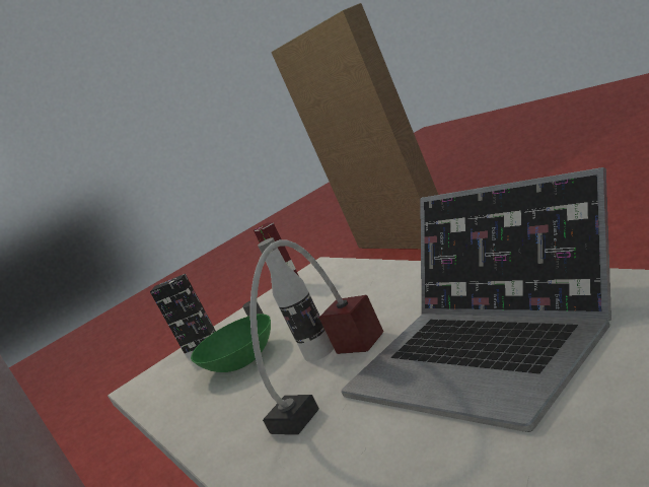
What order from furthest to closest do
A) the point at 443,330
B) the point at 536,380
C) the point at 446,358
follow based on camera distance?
the point at 443,330
the point at 446,358
the point at 536,380

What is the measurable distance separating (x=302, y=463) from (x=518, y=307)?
38.8cm

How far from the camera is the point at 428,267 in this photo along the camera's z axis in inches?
42.48

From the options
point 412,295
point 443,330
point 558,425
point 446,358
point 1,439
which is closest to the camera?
point 1,439

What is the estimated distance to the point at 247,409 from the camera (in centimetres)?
106.0

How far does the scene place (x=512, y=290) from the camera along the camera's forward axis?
94.4 cm

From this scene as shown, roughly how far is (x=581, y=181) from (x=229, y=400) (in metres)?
0.694

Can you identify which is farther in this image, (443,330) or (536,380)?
(443,330)

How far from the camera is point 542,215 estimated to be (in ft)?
2.994

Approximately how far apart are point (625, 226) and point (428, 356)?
2.097 metres

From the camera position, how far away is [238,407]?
1.082m

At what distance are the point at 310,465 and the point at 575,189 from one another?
20.69 inches

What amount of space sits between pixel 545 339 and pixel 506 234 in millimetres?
184

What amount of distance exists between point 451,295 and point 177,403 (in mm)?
572

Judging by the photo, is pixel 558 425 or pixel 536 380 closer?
pixel 558 425

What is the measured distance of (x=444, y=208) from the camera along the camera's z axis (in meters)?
1.058

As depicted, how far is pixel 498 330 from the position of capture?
920 mm

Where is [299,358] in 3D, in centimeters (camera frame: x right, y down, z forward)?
(-4.6, 21.4, 116.1)

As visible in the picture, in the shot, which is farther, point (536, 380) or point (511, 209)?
point (511, 209)

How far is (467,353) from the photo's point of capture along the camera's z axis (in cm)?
89.6

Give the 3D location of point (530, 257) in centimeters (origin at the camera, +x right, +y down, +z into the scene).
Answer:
(30.5, 2.0, 92.3)

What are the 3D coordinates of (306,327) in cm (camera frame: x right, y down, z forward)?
(-3.1, 14.8, 110.4)

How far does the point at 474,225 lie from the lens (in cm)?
100.8
